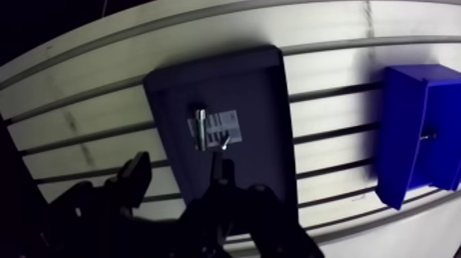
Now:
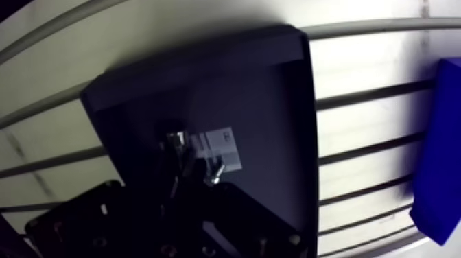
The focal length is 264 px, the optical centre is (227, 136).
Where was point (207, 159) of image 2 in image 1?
[218, 132]
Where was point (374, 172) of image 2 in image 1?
[340, 153]
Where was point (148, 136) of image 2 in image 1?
[180, 115]
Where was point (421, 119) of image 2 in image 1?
[375, 112]
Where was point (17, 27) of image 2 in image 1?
[90, 33]
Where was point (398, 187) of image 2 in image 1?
[363, 168]
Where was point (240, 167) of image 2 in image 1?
[241, 140]
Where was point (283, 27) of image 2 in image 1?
[268, 46]
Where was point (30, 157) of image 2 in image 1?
[81, 131]
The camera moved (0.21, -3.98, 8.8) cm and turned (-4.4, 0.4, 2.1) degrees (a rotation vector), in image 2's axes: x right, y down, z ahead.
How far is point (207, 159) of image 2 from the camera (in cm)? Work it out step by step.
In image 1: (218, 132)
Lens distortion: small
Corrected for the turn = (218, 132) rotated by (4.4, -0.4, -2.1) degrees = (216, 112)
Disparity in y = 112 - 159 = -47 px
Pixels from centre = 112 - 136 = -24 px
Depth = (focal length · move down - pixels from centre · move ahead) / disparity = (264 · (-3.98) - (-24) · 8.8) / (-47) = (-1050.72 - (-211.2)) / (-47) = -839.52 / (-47) = 17.9 cm
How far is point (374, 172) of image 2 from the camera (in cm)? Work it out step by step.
In image 1: (340, 153)
Lens distortion: too large to triangulate
Estimated depth ≈ 20.7 cm
